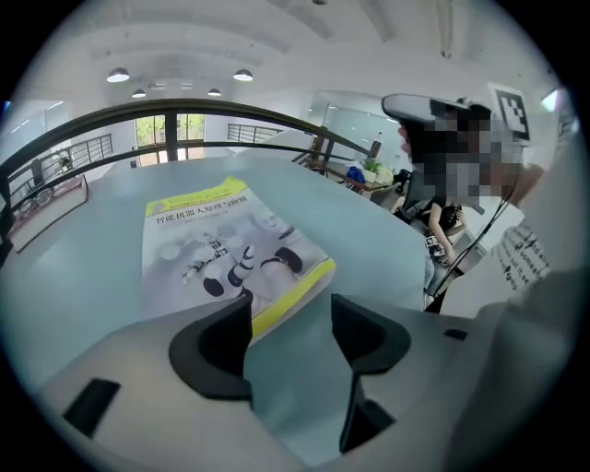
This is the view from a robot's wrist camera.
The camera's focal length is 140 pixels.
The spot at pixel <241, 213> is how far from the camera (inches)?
8.1 inches

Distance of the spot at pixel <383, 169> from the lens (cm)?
104.6 centimeters

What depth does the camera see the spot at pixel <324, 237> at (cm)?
22.9 centimeters

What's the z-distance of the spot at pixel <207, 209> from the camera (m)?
0.194 meters

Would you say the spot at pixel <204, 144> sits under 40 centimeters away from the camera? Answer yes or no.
no

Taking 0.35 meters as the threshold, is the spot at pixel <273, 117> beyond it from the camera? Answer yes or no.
yes

